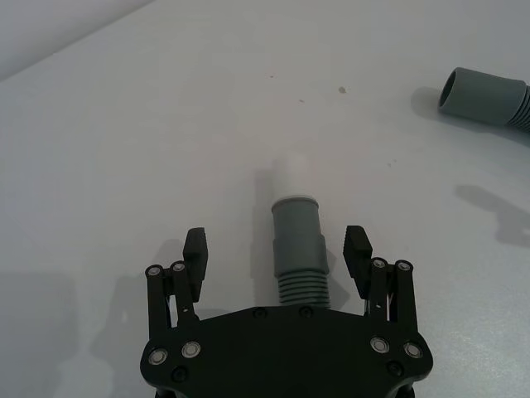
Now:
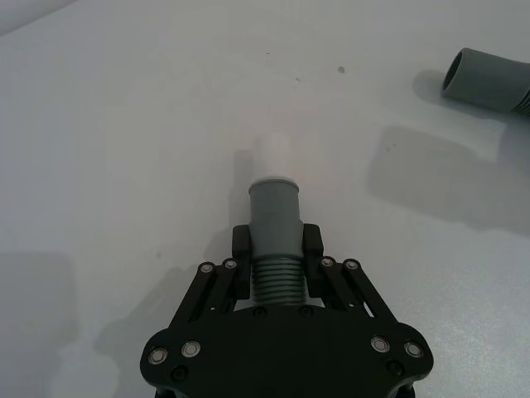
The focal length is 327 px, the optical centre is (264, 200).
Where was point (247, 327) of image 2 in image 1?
on the gripper
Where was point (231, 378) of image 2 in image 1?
on the gripper
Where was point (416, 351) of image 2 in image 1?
on the gripper
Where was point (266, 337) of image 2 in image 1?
on the gripper
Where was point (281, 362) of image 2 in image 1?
on the gripper
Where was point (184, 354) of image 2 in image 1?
on the gripper
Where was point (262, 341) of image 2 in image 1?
on the gripper
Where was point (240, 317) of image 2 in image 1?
on the gripper
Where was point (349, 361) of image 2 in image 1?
on the gripper
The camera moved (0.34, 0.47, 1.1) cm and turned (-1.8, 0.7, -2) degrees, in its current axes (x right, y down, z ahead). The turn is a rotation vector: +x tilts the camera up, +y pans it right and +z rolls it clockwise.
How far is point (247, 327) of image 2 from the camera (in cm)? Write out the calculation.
Same point in image 1: it moves with the camera, so can't triangulate
Depth: about 10.8 cm
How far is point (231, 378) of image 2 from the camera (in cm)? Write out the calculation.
Same point in image 1: it moves with the camera, so can't triangulate
Depth: about 9.3 cm
